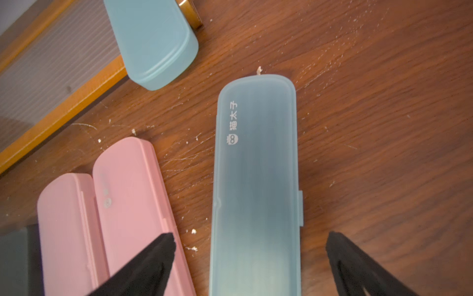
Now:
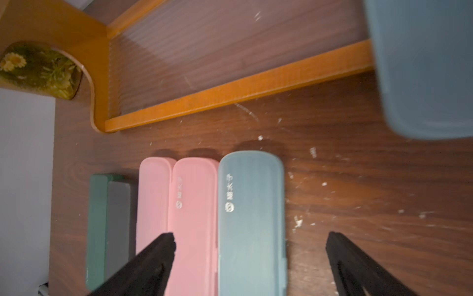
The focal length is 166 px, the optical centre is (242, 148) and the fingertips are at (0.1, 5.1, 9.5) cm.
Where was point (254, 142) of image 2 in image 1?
[96, 146]
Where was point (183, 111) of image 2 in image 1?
[25, 145]
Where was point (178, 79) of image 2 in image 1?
[21, 123]
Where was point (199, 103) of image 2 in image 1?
[36, 132]
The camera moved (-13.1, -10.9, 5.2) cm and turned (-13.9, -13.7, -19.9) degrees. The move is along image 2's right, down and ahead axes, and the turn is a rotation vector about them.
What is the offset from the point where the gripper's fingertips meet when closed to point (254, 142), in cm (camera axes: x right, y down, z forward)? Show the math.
Match in image 1: (96, 146)
Lens distortion: small
Without the rotation = (96, 146) rotated by (13.9, 13.7, 19.9) degrees = (163, 70)
Disparity in x = 163 − 254 = -91 px
Pixels from centre = 163 − 242 = -79 px
Depth = (focal length × move right − pixels from centre × move ahead) / disparity = (166 × (-13.1) − (-79) × 5.2) / (-91) = (-2174.6 − (-410.8)) / (-91) = -1763.8 / (-91) = 19.4 cm
Right of the camera = (x − centre x) × depth / focal length = (254 − 242) × 19.4 / 166 = 1.4 cm
Down from the camera = (y − centre y) × depth / focal length = (142 − 148) × 19.4 / 166 = -0.7 cm
Offset = (right, down, depth) − fingertips = (1.4, -0.7, 19.4) − (0.1, 5.1, 9.5) = (1.3, -5.8, 9.9) cm
Would closing now pinch that exact spot? no
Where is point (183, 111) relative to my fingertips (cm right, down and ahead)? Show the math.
Match in image 1: (25, 145)
Lens distortion: small
Without the rotation = (25, 145) rotated by (13.9, 13.7, 19.9) degrees = (114, 52)
Disparity in x = 114 − 183 = -69 px
Pixels from centre = 114 − 242 = -128 px
Depth = (focal length × move right − pixels from centre × move ahead) / disparity = (166 × (-13.1) − (-128) × 5.2) / (-69) = (-2174.6 − (-665.6)) / (-69) = -1509 / (-69) = 21.9 cm
Right of the camera ≈ -7.9 cm
Down from the camera ≈ -4.5 cm
Offset = (right, down, depth) − fingertips = (-7.9, -4.5, 21.9) − (0.1, 5.1, 9.5) = (-8.0, -9.6, 12.4) cm
Would closing now pinch that exact spot? no
